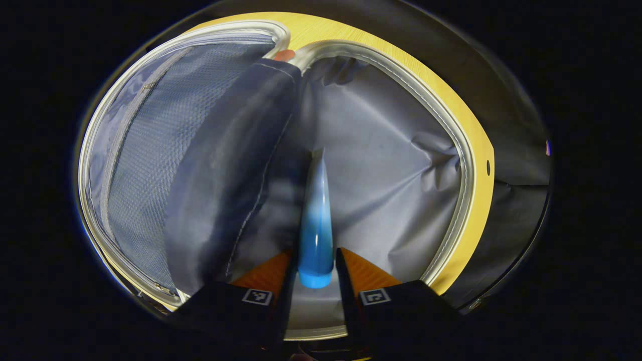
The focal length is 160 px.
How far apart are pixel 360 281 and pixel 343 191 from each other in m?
0.09

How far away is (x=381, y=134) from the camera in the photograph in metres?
0.15

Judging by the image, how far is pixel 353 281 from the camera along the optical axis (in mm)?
79

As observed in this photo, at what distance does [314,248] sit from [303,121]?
11.9 cm

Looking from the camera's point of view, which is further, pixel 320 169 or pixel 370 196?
pixel 370 196

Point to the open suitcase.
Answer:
[466,166]

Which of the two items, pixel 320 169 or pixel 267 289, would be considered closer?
pixel 267 289

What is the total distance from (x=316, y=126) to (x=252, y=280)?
14.4 cm

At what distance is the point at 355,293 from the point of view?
2.60 inches

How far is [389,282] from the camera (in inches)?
2.84

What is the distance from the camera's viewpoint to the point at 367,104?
0.13m

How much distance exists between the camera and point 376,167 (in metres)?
0.16

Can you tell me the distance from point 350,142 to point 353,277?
12.9 centimetres

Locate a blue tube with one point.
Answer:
(316, 225)

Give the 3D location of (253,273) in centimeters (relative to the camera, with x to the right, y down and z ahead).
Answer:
(-4.4, 6.7, 8.1)

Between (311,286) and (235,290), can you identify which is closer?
(235,290)

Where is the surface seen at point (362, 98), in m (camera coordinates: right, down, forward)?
(0.041, -0.093, 0.131)

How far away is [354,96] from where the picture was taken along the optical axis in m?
0.13

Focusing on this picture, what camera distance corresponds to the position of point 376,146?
15.2 centimetres
